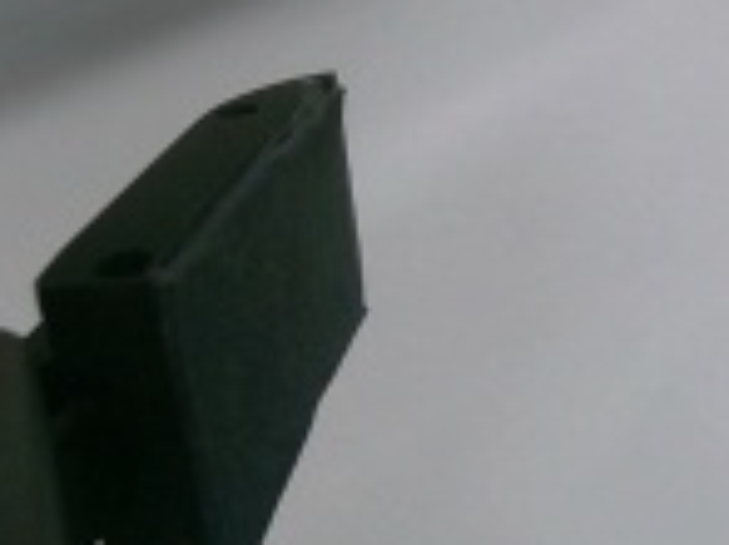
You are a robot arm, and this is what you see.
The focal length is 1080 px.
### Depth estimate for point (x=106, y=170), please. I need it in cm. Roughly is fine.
Close to 22 cm.

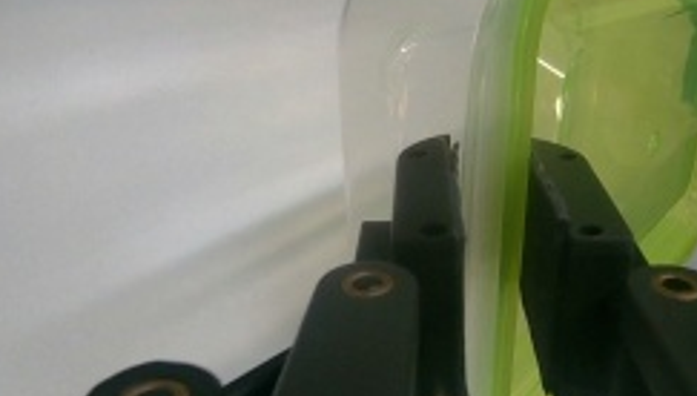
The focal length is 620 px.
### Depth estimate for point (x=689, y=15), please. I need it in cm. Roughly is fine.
Close to 17 cm.

